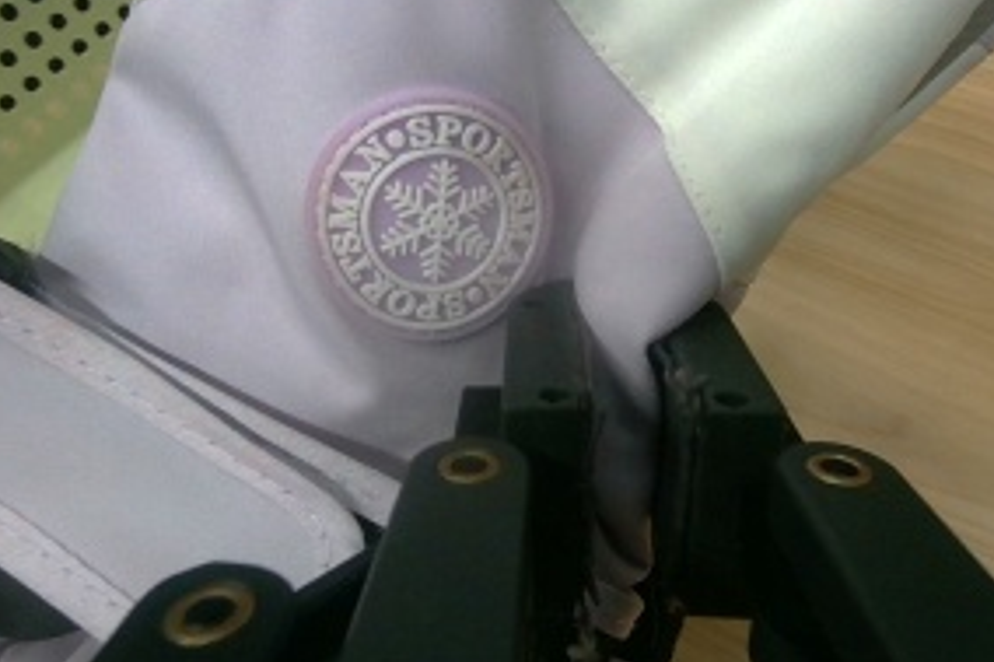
Question: To grasp the round snowflake badge at column 428, row 197, what opening width is needed? I need it in cm.
Answer: 3.0 cm.

Question: What's the z-distance of the round snowflake badge at column 428, row 197 from the camera?
(a) 9.5 cm
(b) 66.3 cm
(c) 18.2 cm
(d) 34.7 cm
Answer: a

